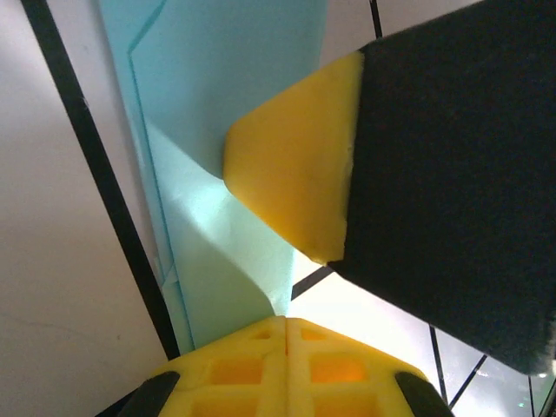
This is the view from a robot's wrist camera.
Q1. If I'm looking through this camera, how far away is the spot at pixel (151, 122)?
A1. 7.2 centimetres

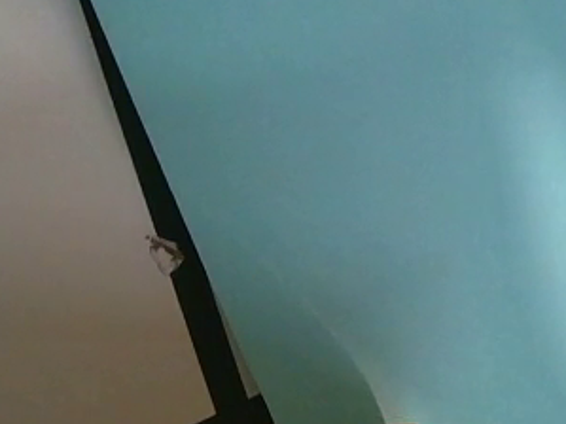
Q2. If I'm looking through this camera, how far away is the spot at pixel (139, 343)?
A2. 8.4 centimetres

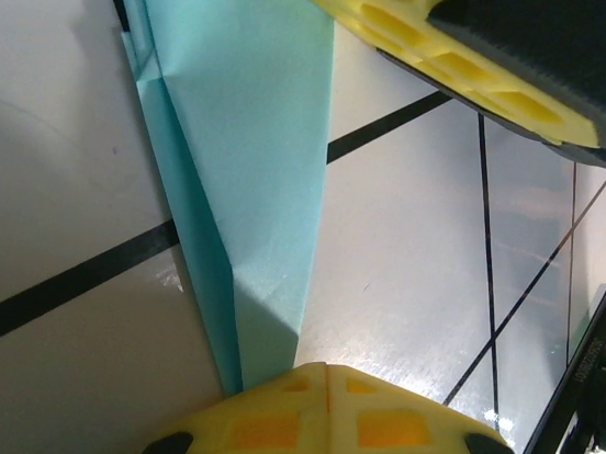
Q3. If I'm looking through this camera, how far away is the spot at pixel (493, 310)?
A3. 16.5 centimetres

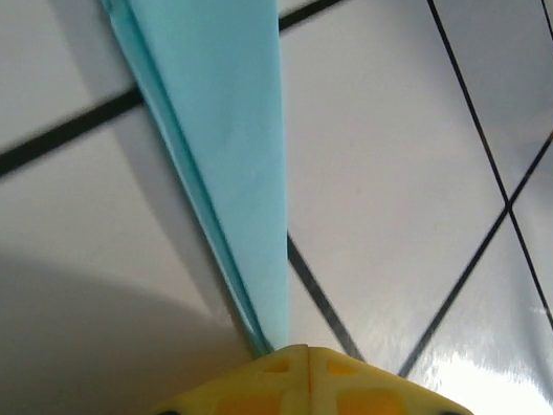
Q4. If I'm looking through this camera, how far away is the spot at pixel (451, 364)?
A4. 13.4 centimetres

